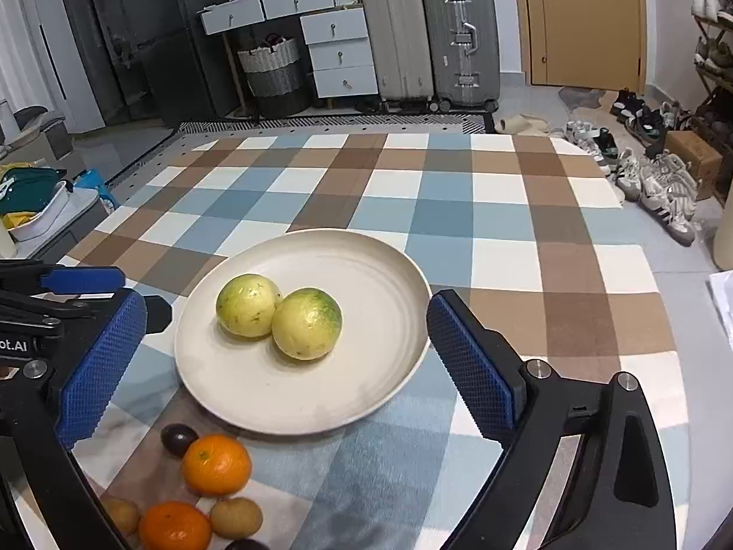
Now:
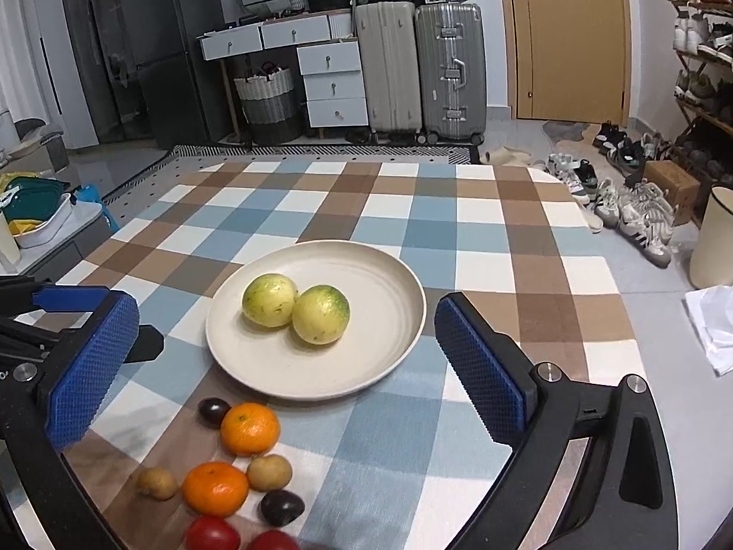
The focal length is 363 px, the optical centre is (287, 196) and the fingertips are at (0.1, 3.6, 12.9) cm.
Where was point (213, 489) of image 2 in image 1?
[169, 536]
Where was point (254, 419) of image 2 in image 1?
[217, 457]
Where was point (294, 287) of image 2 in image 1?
[275, 290]
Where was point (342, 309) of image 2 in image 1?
[332, 318]
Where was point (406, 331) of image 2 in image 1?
[410, 345]
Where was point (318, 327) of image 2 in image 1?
[302, 340]
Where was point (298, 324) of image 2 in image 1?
[279, 336]
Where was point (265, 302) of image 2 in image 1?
[239, 311]
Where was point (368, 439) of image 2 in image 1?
[357, 481]
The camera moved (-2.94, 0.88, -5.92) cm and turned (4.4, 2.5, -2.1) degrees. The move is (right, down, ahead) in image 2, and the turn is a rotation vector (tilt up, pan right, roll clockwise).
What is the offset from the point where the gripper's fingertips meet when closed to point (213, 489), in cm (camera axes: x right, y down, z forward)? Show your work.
Match in image 1: (169, 536)
Lens distortion: too large to triangulate
Estimated depth ≈ 15.9 cm
Right of the camera ≈ -4.3 cm
Down from the camera ≈ 17.3 cm
From the fingertips = (right, down, depth) - fingertips = (-4.3, 17.3, 15.9) - (0.1, 3.6, 12.9) = (-4.4, 13.7, 3.0) cm
Would closing now pinch that exact spot? no
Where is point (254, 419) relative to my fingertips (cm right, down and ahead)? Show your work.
Match in image 1: (217, 457)
Lens distortion: too large to triangulate
Estimated depth ≈ 20.7 cm
Right of the camera ≈ -2.2 cm
Down from the camera ≈ 14.7 cm
From the fingertips = (right, down, depth) - fingertips = (-2.2, 14.7, 20.7) - (0.1, 3.6, 12.9) = (-2.3, 11.1, 7.8) cm
Would closing now pinch that exact spot? no
